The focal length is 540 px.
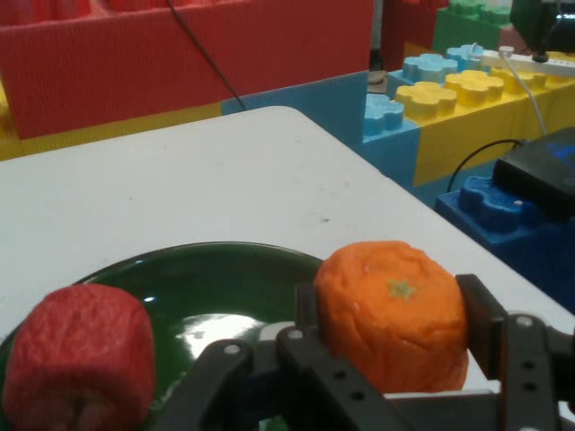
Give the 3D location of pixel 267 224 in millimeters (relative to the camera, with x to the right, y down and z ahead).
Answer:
(-17, 8, 437)

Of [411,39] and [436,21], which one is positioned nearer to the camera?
[436,21]

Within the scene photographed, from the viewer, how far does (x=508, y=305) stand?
0.364 m

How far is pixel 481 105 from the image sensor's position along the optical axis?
1.254 m

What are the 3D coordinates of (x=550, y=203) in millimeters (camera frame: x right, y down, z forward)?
(397, -17, 833)

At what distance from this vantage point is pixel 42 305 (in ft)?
0.896

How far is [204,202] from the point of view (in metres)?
0.465

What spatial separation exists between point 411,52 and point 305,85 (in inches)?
56.90

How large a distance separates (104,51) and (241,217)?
0.450 m

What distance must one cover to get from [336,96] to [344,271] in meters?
0.857

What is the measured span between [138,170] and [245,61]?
42.8 centimetres

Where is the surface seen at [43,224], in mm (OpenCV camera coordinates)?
(-196, 8, 438)

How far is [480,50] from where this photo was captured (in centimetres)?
144.2

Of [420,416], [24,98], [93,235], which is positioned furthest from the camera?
[24,98]

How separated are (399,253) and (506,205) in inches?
28.45

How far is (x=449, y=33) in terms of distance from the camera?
6.576ft

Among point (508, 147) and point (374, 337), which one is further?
point (508, 147)

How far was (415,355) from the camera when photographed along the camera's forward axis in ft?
0.512

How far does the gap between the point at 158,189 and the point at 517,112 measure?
1.083 meters

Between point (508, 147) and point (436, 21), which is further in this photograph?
point (436, 21)

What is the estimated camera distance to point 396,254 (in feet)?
0.611

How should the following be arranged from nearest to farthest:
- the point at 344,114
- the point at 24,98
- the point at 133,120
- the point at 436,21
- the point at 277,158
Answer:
the point at 277,158 < the point at 24,98 < the point at 133,120 < the point at 344,114 < the point at 436,21

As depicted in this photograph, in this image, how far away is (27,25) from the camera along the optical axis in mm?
713
